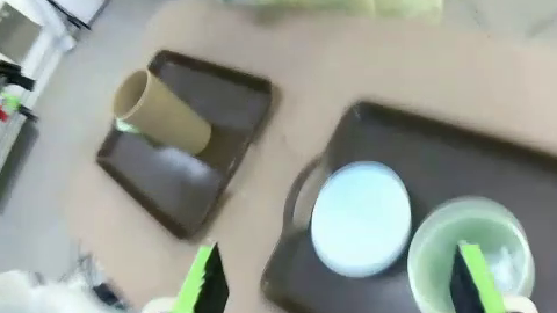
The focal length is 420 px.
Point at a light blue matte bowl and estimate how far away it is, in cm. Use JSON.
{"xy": [362, 219], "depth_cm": 44.5}
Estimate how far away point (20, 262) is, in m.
2.335
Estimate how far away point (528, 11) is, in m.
1.503
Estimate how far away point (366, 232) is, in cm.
43.7
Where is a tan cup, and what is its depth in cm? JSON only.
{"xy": [145, 103], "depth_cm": 54.8}
